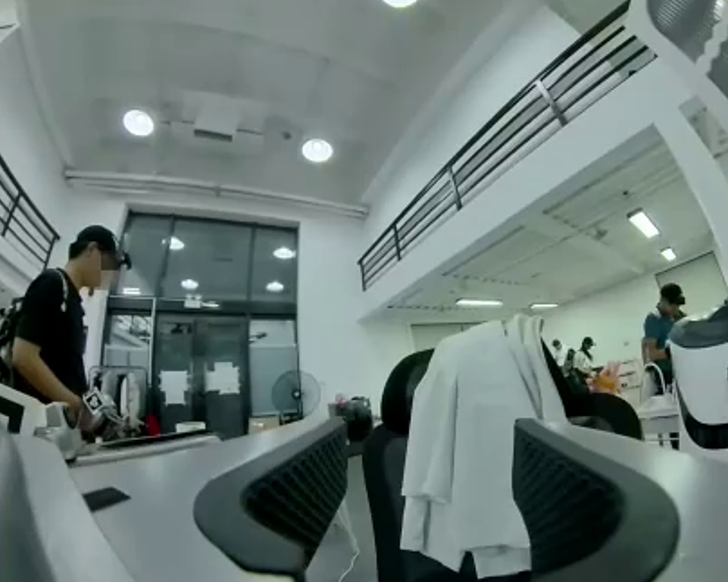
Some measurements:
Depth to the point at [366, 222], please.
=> ~578.5 centimeters
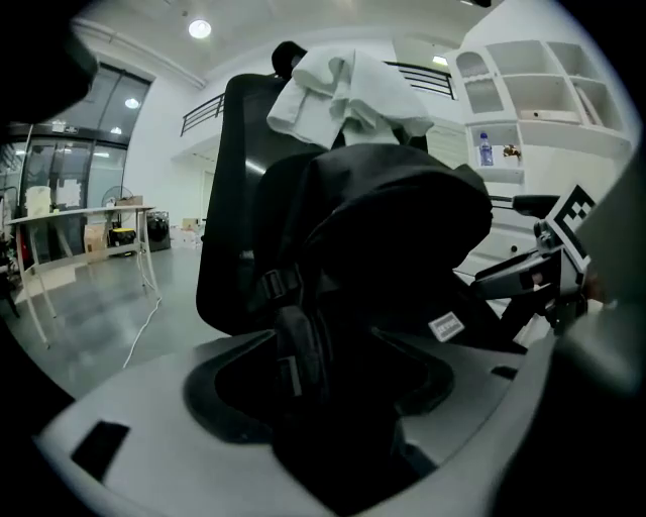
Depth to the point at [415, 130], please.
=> ~22.0 centimeters
